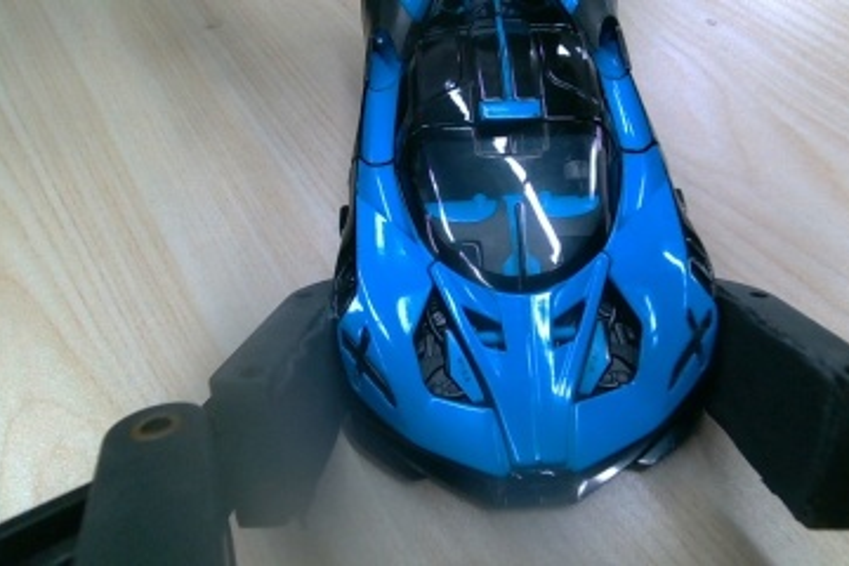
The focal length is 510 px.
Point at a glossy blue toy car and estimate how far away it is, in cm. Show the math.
Location: (524, 303)
Edges: (340, 252), (703, 252)
Size in the image = 703 − 340 = 363 px
Actual size ≈ 5.9 cm
Depth = focal length × actual size ÷ size in the image = 510 × 5.9 ÷ 363 = 8.3 cm
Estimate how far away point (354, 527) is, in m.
0.09
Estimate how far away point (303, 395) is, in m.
0.07
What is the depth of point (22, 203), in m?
0.13
